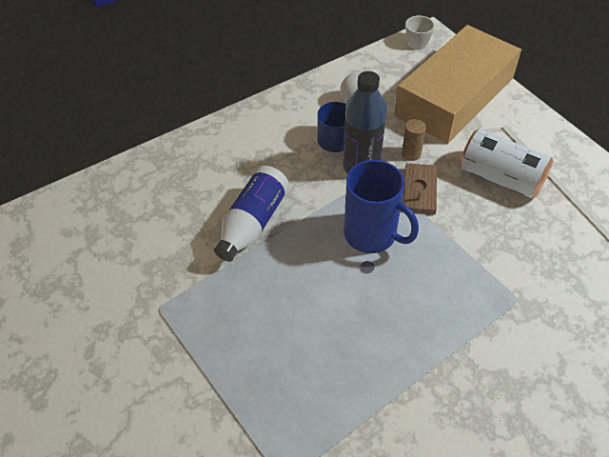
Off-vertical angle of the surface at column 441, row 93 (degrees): 90
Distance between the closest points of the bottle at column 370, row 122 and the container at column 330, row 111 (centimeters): 1.1
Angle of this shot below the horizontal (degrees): 53
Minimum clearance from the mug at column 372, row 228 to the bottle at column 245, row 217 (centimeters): 9.6
